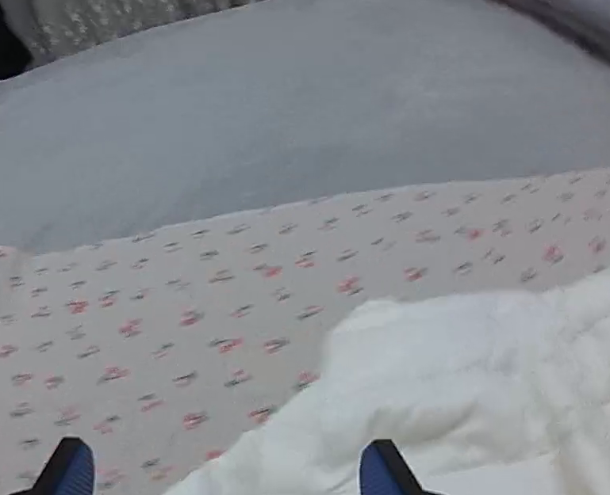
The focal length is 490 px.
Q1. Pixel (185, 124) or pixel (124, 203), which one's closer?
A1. Pixel (124, 203).

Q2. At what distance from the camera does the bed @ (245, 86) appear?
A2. ~71.3 centimetres.

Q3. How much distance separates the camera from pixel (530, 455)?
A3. ~19.7 centimetres.

